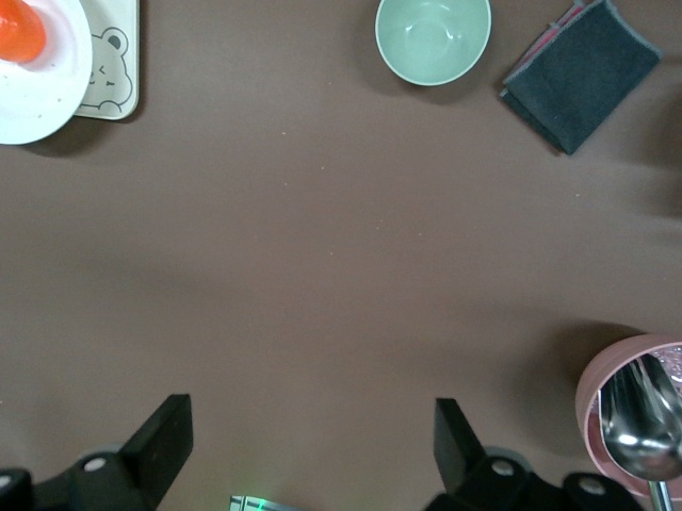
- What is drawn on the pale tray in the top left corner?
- It has a simple line drawing of a bear's face on it.
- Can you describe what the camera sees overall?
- Several household items sit around the edges of a mostly empty surface, including a green bowl, a folded dark cloth, a plate with something orange on it, and a pink container holding a metal utensil. Two black gripper fingers reach in from the bottom of the view.
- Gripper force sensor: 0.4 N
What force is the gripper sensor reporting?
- 0.4 N
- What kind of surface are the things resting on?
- A plain brownish, slightly shiny surface
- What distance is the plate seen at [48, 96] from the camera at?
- About 538 millimeters
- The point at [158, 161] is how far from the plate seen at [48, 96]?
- About 167 millimeters
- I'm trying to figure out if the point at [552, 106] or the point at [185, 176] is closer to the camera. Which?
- The point at [552, 106]
